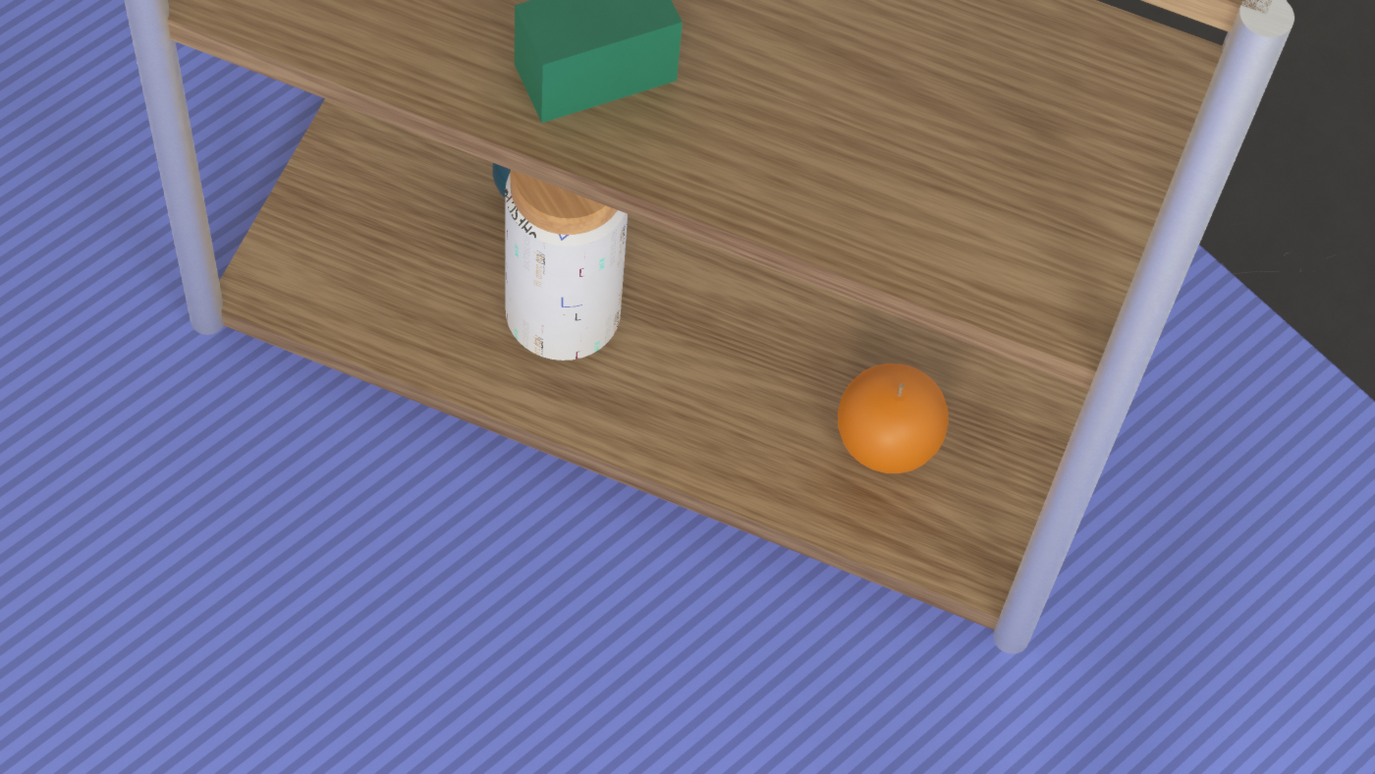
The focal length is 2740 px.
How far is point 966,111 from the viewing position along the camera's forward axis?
1300 mm

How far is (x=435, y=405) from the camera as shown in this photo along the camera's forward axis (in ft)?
5.04

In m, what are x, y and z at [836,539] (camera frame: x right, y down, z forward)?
(0.081, 0.084, 1.497)

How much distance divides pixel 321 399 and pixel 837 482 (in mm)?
293

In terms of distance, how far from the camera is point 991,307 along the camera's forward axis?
1249mm

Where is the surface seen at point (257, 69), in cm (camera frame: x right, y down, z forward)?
(-20.5, -15.1, 130.4)

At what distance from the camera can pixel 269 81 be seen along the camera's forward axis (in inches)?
64.51

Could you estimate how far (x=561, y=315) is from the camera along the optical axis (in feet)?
4.89

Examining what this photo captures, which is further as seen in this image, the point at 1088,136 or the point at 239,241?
the point at 239,241

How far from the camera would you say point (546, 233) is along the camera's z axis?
56.07 inches

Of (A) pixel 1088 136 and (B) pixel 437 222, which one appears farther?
(B) pixel 437 222

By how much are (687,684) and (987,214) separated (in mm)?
341

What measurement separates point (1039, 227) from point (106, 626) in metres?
0.55

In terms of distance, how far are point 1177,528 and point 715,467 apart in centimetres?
26.1

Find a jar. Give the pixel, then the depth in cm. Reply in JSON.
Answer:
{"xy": [562, 268], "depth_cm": 144.6}

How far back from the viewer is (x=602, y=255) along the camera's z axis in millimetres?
1447

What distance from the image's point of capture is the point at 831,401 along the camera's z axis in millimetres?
1538

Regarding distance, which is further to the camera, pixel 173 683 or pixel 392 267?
pixel 392 267
